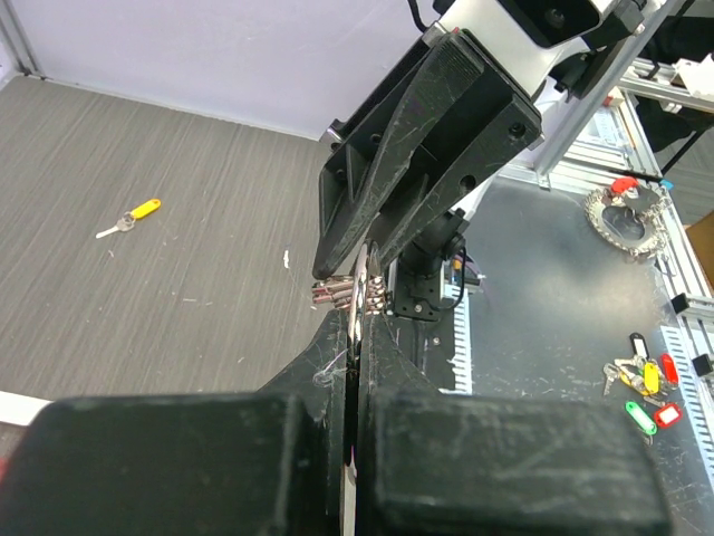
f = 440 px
Q1. Estimate, in the real 3D scene, the distance from the spot at <375, 65> to the spot at <647, 255>. Answer in mm.
A1. The distance separating the spot at <375, 65> and the spot at <647, 255> is roughly 611mm.

Q2. Could you work out the distance between the spot at <551, 160> and the spot at <276, 264>? Answer in mm.
A2. The distance from the spot at <551, 160> to the spot at <276, 264> is 577mm.

Q3. From where this photo was taken, how far away is the spot at <647, 255>? Answer in mm.
A3. Along the camera's viewing axis, the spot at <647, 255> is 811mm out.

Q4. Estimate, in the real 3D scene, the distance from the spot at <505, 345> to the spot at <521, 91>. Answer in mm.
A4. Measured in 3D, the distance from the spot at <505, 345> to the spot at <521, 91> is 505mm.

Q5. The spot at <276, 264> and the spot at <375, 65>: which one is nearer to the camera?
A5. Depth-wise, of the spot at <276, 264> and the spot at <375, 65>, the nearer is the spot at <276, 264>.

Q6. depth from camera for the spot at <271, 92>
Answer in mm.
A6. From the viewpoint of this photo, the spot at <271, 92> is 823mm away.

Q7. Work out how far the spot at <521, 91> is from the camera's viewpoint. Answer in mm.
A7. From where the picture was taken, the spot at <521, 91> is about 208mm away.

